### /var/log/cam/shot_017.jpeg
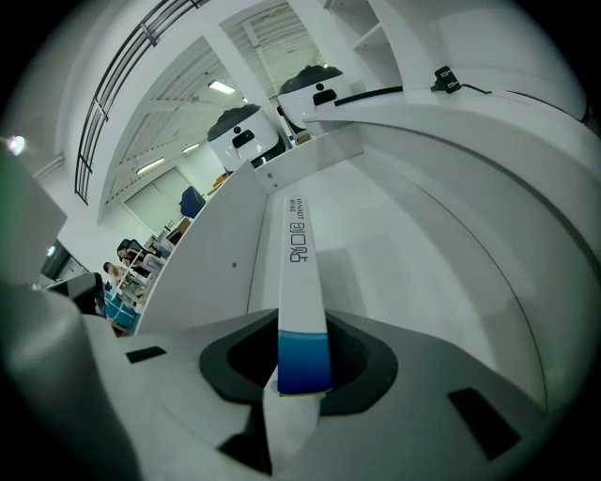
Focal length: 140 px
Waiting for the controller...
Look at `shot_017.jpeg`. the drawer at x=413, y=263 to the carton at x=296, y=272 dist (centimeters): 11.7
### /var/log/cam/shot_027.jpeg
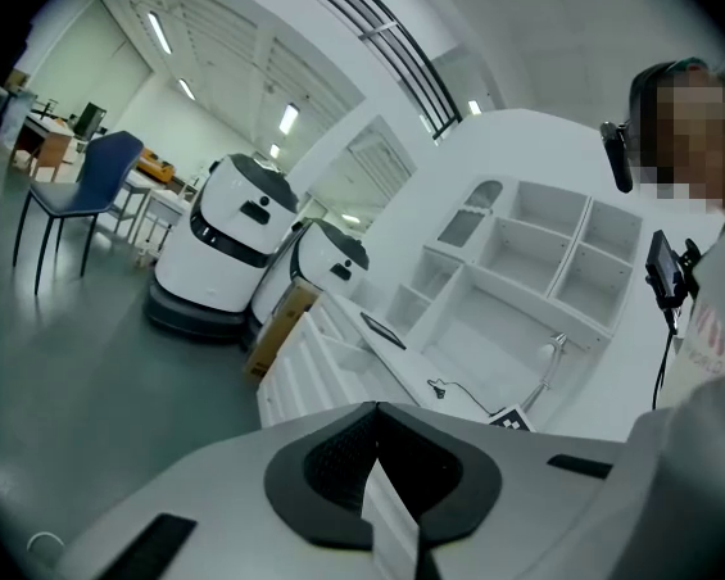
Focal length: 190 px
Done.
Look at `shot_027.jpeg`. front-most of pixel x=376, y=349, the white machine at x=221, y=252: pixel x=376, y=349
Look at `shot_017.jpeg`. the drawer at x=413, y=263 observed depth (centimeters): 11.8
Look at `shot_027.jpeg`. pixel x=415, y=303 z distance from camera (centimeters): 110.7
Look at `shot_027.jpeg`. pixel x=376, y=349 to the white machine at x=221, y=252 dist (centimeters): 92.8
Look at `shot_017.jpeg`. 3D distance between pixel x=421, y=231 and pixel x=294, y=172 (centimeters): 31.2
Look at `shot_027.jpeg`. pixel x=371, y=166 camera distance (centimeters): 293.0
